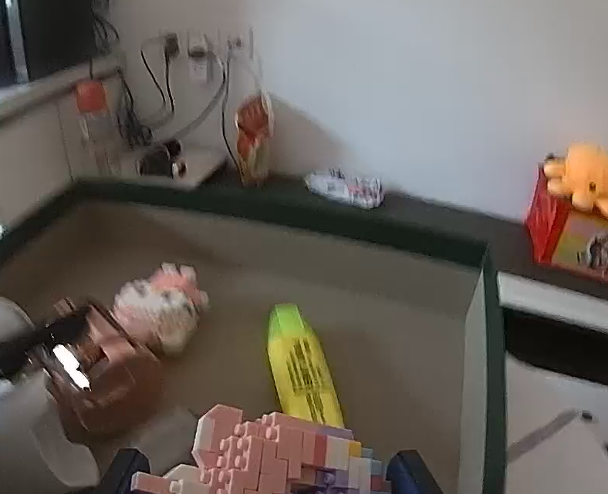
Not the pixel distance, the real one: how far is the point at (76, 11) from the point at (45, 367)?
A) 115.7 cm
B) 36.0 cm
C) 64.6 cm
A

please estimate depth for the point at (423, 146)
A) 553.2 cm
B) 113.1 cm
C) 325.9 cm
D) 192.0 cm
B

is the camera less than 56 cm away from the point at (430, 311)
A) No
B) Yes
B

